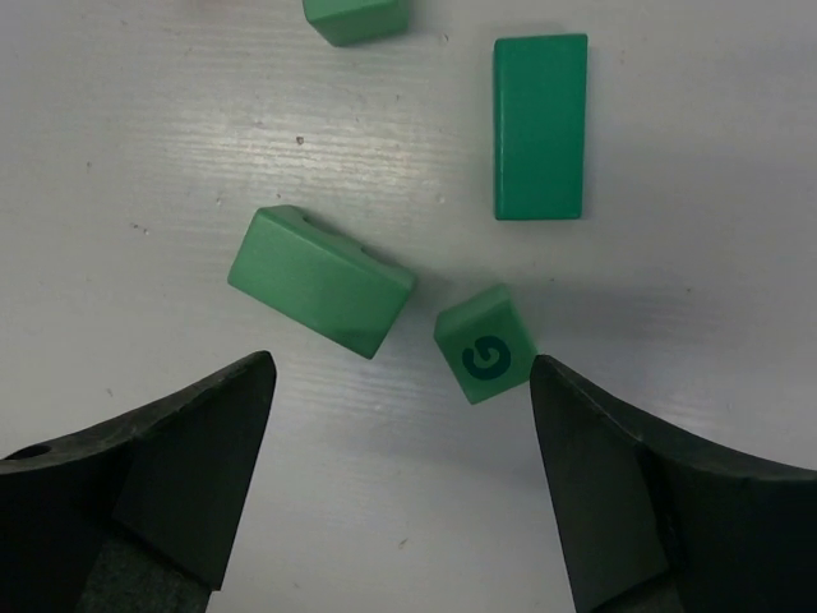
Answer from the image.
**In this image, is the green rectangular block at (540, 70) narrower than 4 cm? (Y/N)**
Y

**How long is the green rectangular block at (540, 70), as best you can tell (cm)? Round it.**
6 cm

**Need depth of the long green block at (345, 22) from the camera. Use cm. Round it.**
16 cm

